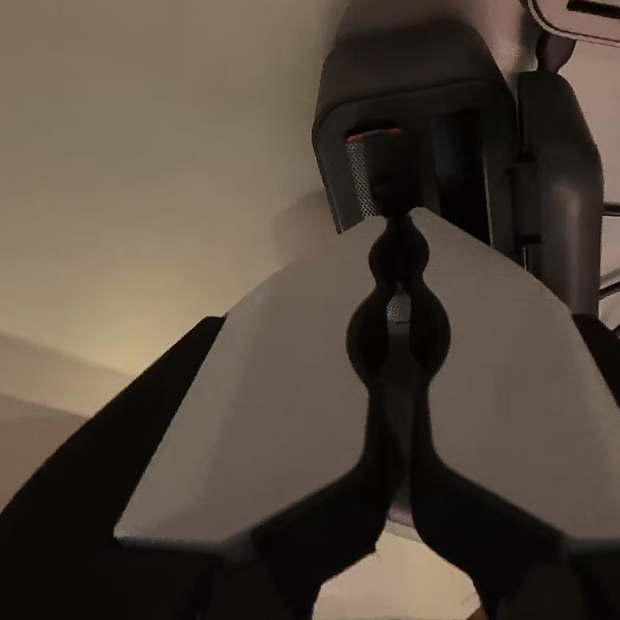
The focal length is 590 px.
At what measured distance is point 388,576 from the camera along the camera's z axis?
0.38 metres

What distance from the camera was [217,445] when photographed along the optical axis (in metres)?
0.08

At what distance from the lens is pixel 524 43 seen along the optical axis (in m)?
0.16

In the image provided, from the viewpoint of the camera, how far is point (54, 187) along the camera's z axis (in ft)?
0.69

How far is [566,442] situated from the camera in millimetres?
72

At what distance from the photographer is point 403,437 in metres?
0.17

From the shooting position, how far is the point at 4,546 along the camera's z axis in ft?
0.23

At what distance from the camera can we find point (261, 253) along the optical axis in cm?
22.1
